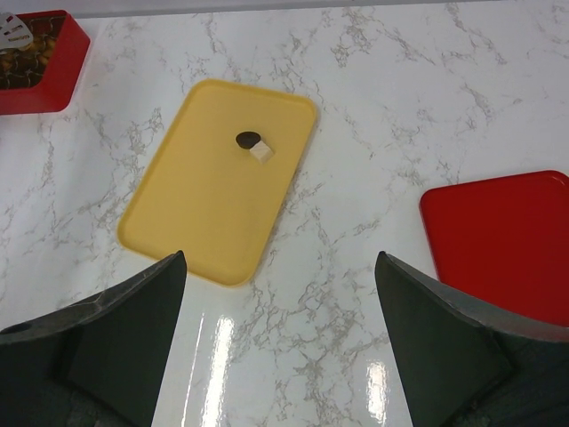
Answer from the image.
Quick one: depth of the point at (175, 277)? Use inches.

about 5.4 in

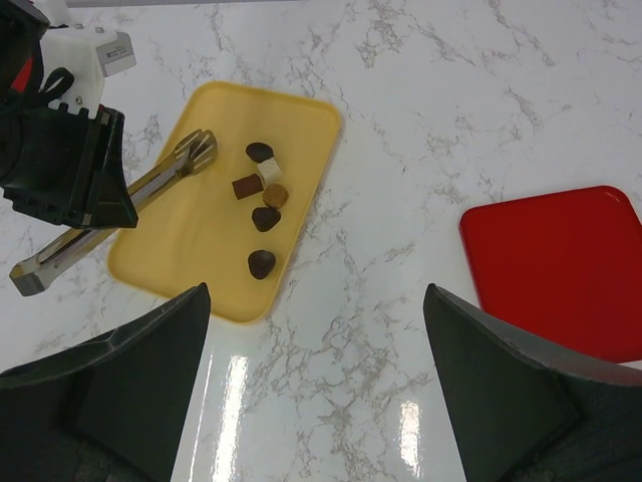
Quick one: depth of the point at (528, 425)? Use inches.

about 3.0 in

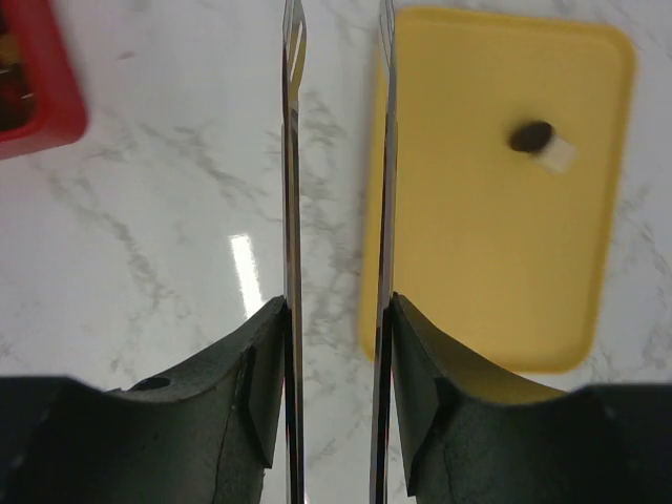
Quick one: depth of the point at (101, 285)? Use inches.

about 13.9 in

